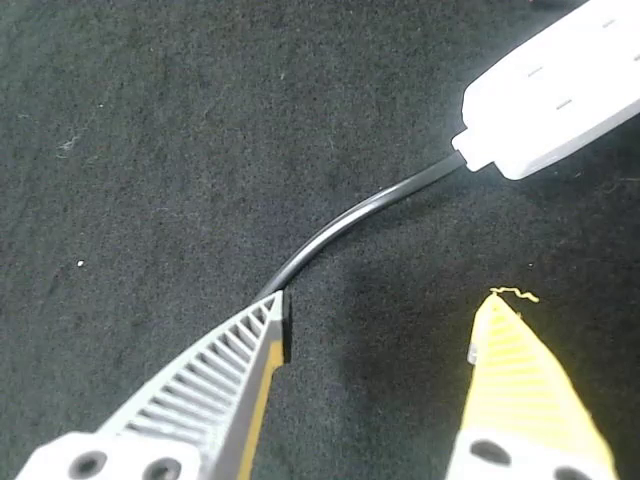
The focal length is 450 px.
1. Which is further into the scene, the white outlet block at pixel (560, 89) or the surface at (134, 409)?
the white outlet block at pixel (560, 89)
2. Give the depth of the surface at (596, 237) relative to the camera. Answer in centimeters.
12.7 centimeters
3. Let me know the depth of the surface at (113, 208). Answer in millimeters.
175 millimeters
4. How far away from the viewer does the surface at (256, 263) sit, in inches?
6.1 inches
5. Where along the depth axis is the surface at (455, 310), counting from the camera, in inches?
5.3 inches
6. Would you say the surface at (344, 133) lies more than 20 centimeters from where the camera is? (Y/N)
N
